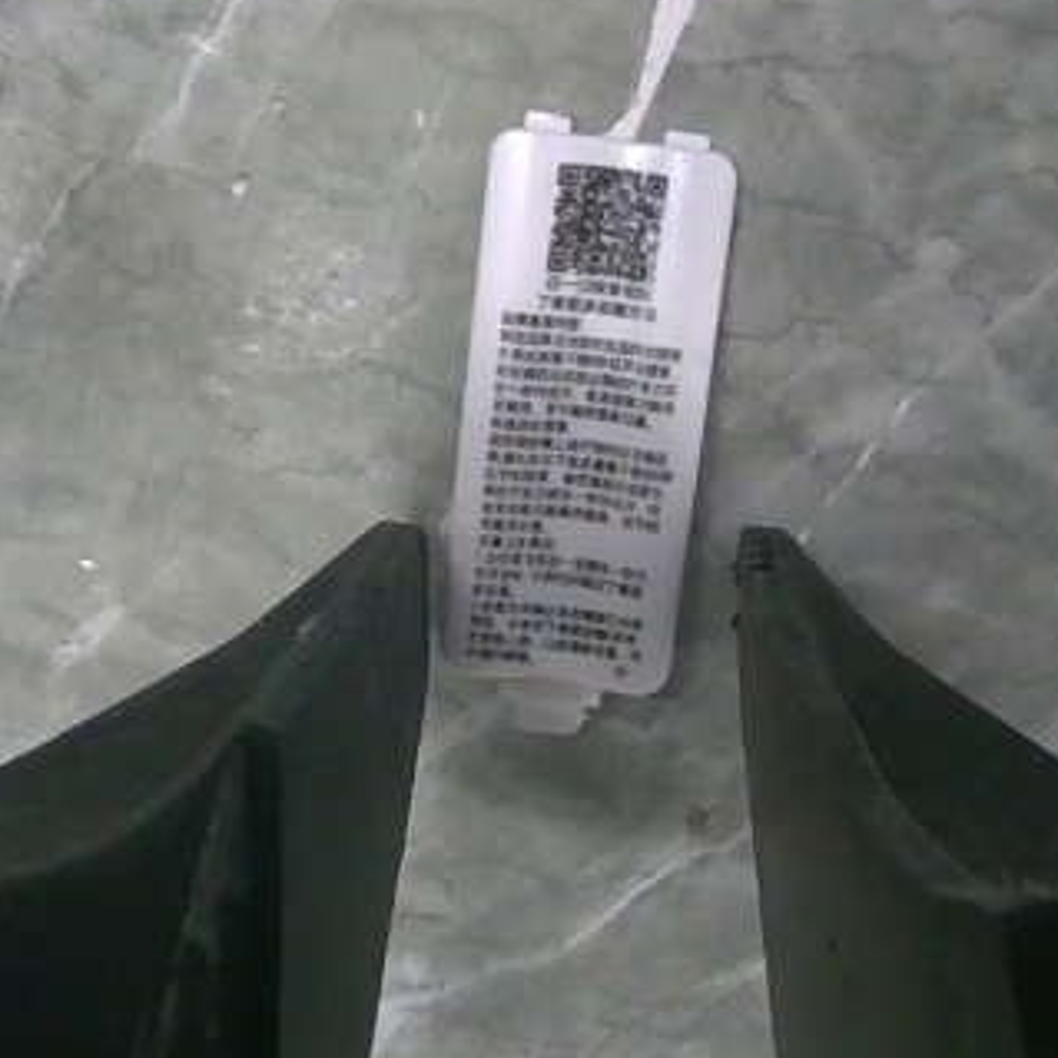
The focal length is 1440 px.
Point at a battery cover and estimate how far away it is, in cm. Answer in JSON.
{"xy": [585, 409], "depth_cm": 14.9}
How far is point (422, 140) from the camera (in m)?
0.141
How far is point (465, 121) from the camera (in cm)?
14.1
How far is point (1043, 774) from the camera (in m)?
0.082
